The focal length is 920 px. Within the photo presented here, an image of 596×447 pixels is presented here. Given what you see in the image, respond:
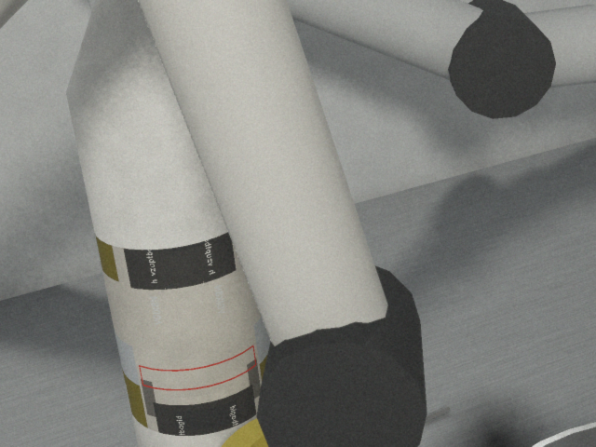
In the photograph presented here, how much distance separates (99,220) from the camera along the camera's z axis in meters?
0.480

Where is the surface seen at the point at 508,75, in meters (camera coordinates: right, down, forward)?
(0.144, -0.101, 0.632)

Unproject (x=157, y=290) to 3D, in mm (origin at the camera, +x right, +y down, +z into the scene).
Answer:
(-73, 35, 478)

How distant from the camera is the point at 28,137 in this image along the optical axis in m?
0.764

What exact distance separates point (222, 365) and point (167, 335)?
0.116ft

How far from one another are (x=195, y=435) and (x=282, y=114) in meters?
0.288

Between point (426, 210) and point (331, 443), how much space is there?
0.589 m

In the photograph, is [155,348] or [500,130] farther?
[500,130]

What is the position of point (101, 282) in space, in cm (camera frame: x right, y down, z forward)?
(-17.1, 5.2, 80.3)

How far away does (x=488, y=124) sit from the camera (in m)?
0.959

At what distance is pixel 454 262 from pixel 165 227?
36.5 cm

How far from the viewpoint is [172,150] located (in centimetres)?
45.0

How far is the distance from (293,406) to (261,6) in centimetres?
12.7

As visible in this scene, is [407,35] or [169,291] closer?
[169,291]

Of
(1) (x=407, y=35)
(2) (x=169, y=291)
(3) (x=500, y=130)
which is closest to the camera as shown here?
(2) (x=169, y=291)

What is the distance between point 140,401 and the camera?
0.519 metres

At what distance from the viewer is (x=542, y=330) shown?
65.7 cm

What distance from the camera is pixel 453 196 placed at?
0.901m

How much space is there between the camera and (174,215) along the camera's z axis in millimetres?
462

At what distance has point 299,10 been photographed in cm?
62.3

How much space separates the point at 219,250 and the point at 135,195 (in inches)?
2.10

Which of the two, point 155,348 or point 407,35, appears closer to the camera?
point 155,348

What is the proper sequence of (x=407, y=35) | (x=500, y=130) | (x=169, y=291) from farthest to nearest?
(x=500, y=130) → (x=407, y=35) → (x=169, y=291)
